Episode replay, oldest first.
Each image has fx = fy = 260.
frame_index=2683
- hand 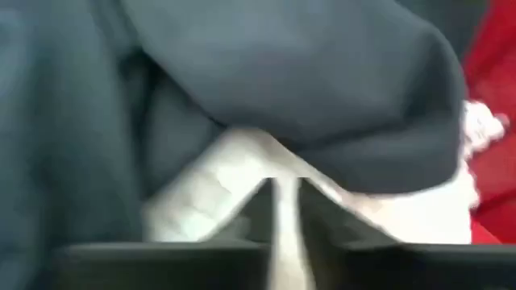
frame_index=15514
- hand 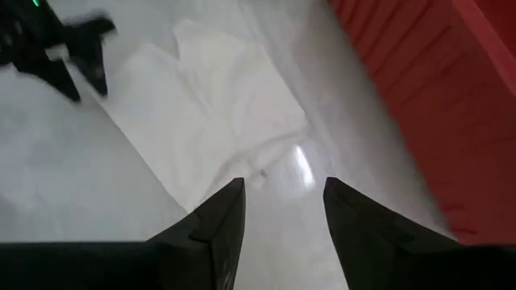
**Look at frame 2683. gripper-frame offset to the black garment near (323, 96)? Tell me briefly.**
Should be 0.015 m to the right, 0.038 m up and 0.010 m forward.

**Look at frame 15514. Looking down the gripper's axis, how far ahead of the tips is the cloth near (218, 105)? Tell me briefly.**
0.355 m along the approach axis.

